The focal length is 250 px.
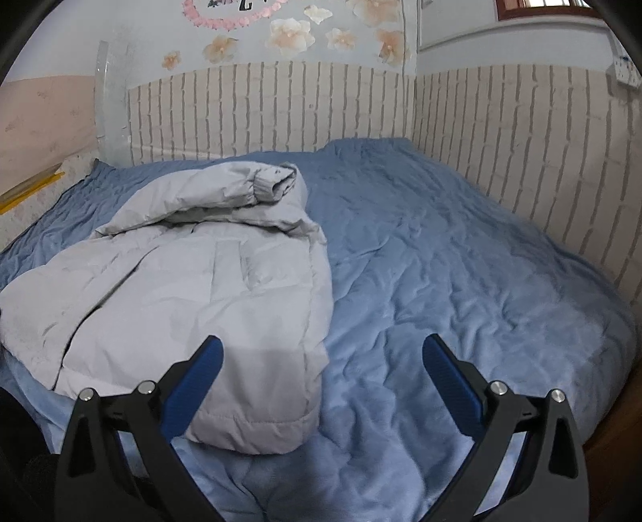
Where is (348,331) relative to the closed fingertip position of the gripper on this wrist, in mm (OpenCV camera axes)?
(34, 44, 167)

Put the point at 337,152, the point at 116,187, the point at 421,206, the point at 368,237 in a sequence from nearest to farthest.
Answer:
the point at 368,237, the point at 421,206, the point at 116,187, the point at 337,152

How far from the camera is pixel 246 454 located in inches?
6.42

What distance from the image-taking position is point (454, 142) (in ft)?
3.72

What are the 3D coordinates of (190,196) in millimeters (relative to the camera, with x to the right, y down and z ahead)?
(-265, -142, 443)

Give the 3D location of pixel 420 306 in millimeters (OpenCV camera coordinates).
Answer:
(149, 61, 342)

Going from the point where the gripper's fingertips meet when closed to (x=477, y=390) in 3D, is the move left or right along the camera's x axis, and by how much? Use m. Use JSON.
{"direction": "right", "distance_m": 0.054}

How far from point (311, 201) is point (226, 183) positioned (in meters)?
0.35

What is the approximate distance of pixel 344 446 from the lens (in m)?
0.17

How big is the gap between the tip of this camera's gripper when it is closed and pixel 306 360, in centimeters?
6.0

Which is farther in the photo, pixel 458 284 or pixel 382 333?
pixel 458 284

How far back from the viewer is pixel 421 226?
1.966 feet

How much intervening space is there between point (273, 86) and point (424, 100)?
104.0 cm

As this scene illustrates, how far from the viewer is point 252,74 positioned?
4.027 ft

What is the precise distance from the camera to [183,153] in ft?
4.62

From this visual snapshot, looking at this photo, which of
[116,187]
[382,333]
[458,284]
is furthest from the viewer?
[116,187]

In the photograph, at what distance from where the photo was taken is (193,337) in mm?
177

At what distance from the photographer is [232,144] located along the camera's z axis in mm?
1458

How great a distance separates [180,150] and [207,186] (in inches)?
53.70

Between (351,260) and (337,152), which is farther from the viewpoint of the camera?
(337,152)

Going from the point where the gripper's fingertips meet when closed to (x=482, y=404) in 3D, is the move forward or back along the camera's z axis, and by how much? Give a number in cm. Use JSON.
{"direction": "back", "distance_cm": 7.0}

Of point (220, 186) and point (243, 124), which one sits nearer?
point (220, 186)

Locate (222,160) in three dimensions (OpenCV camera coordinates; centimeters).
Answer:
(-59.6, -64.0, 133.0)

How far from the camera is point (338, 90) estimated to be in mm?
1391

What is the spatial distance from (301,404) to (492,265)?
0.54 metres

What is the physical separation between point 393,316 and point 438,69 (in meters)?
1.68

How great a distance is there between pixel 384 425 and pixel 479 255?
19.24 inches
